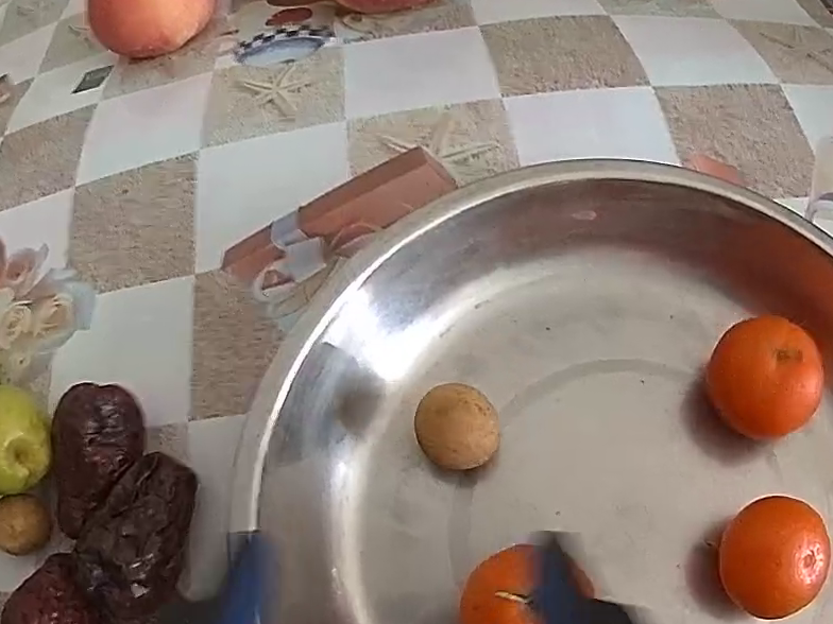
<question>If you stuck a marker halfway between the dark date at pixel (99, 420) and the small brown fruit at pixel (453, 415), which side of the marker would the small brown fruit at pixel (453, 415) be on, left or right?
[A] left
[B] right</question>
<answer>B</answer>
<question>The steel bowl at pixel (577, 291) should sit in the middle of the final image. Adding canvas is not allowed, only trimming: which side, right or left?
[A] left
[B] right</question>
<answer>A</answer>
<question>If a divider is placed between the small brown fruit at pixel (453, 415) and the dark date at pixel (99, 420), on which side of it in the image does the dark date at pixel (99, 420) end up, left or right?
[A] left
[B] right</question>
<answer>A</answer>
